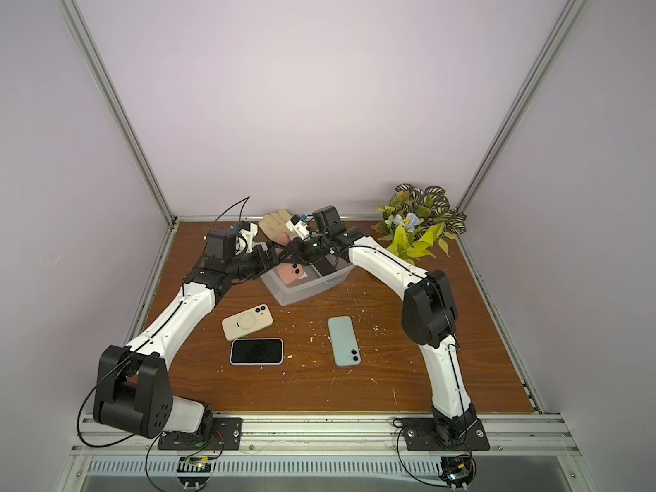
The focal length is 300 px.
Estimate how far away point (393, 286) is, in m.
0.61
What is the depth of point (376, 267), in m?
0.64
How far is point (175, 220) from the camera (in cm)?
126.8
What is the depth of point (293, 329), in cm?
93.3
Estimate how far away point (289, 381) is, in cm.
83.4
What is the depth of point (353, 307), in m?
0.98
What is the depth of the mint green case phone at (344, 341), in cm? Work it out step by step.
Real span ≈ 14.8 cm
Edges: (340, 316), (349, 366)
Span in pixels = √((349 - 340)² + (366 - 316)²) = 51 px
Depth = focal length × real span / span in pixels = 300 × 14.8 / 51 = 87.1 cm
